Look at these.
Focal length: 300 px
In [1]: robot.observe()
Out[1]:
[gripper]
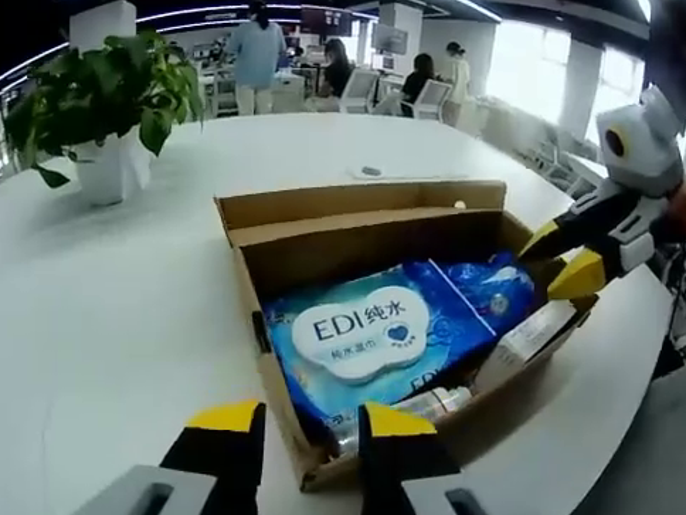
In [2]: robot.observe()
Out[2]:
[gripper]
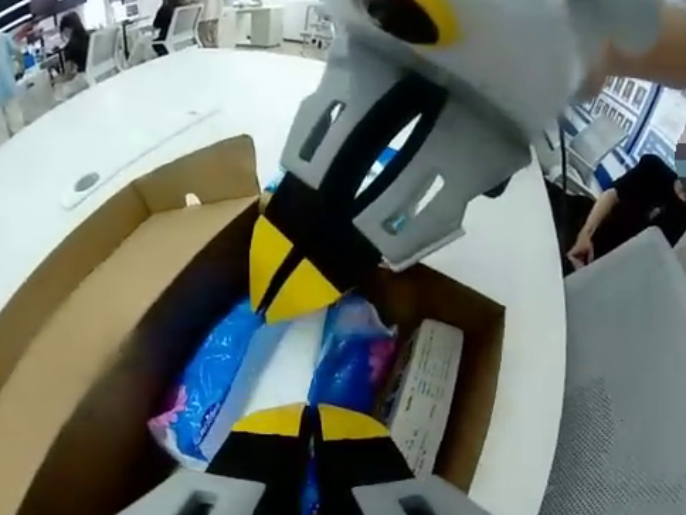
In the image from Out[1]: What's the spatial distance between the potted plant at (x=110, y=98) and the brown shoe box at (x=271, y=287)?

35.6 cm

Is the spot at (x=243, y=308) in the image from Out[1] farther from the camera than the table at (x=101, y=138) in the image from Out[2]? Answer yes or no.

no

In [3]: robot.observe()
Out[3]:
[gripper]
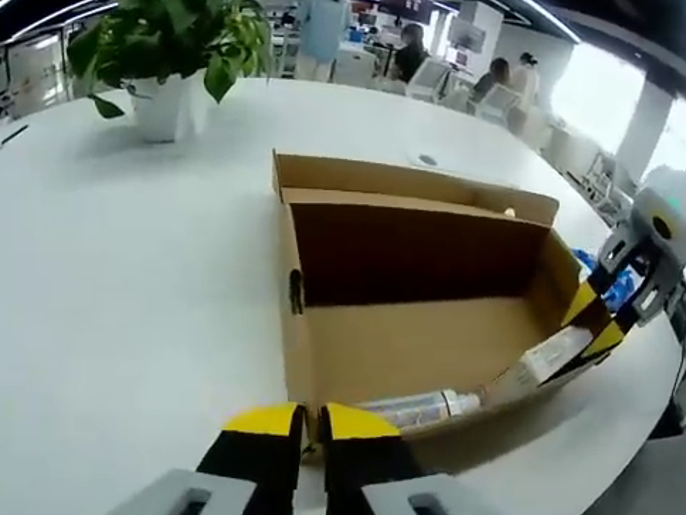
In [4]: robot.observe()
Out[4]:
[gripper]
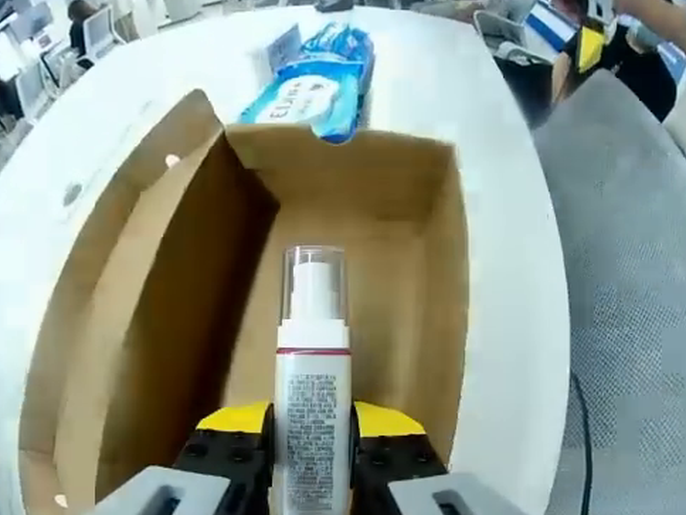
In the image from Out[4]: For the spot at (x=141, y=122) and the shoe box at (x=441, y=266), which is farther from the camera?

the spot at (x=141, y=122)

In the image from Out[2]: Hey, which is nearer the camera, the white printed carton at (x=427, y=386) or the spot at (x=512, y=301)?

the white printed carton at (x=427, y=386)

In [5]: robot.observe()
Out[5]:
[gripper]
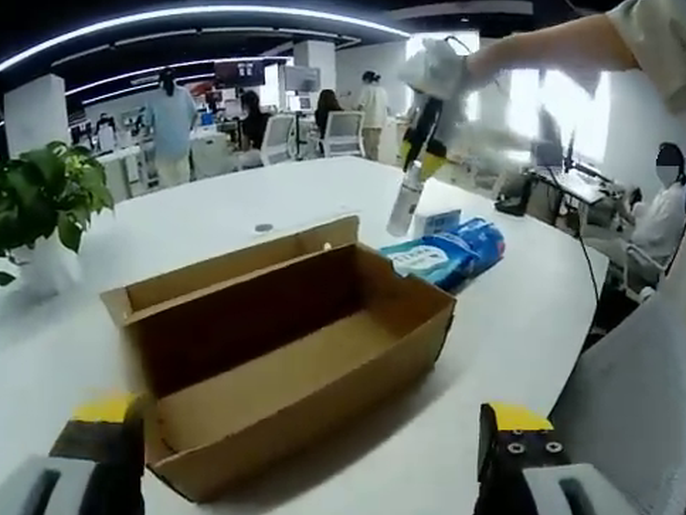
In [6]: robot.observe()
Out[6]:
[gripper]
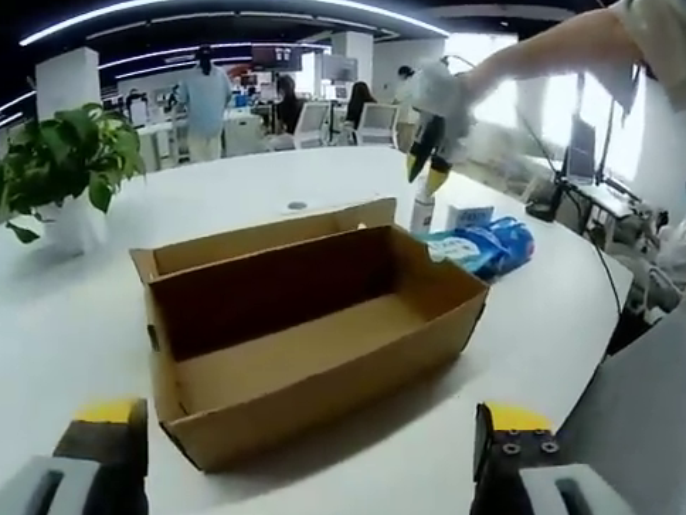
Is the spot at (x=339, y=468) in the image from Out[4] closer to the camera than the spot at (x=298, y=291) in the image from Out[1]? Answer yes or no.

yes

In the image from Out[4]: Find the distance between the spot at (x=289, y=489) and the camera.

8.0 cm

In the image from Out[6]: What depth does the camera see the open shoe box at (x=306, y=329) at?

32.5 cm

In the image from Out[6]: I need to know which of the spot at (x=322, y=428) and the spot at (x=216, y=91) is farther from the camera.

the spot at (x=216, y=91)

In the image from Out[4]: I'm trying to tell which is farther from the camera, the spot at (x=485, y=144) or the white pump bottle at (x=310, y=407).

the spot at (x=485, y=144)

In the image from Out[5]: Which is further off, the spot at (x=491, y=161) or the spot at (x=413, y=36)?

the spot at (x=413, y=36)

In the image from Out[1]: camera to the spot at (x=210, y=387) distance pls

19.9 cm

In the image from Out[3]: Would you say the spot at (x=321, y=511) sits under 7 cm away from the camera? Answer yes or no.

no

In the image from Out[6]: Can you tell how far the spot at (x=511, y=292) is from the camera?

41.4 cm

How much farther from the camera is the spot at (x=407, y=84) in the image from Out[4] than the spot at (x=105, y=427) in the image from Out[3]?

22.1 cm

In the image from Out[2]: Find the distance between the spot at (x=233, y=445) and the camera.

6.8 cm

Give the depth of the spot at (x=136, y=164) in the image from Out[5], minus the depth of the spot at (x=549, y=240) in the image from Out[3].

213.7 cm

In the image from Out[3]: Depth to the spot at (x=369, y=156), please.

49.6 cm

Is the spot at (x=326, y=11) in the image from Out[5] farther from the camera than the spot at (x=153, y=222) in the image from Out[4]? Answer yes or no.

yes

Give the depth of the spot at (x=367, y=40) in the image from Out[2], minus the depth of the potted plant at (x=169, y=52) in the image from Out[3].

-21.3 cm

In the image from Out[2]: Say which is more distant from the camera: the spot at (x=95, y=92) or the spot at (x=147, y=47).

the spot at (x=147, y=47)

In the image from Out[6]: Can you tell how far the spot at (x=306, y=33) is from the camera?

489.9 cm

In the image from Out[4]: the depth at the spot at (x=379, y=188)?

21.2 cm

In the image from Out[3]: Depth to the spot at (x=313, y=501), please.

14.2 cm

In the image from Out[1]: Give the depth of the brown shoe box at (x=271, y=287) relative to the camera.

22.4 cm

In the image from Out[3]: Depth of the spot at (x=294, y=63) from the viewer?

242.8 cm

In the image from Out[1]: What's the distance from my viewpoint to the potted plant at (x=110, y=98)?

27.1 cm

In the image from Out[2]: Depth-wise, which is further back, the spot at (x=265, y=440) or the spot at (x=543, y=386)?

the spot at (x=543, y=386)

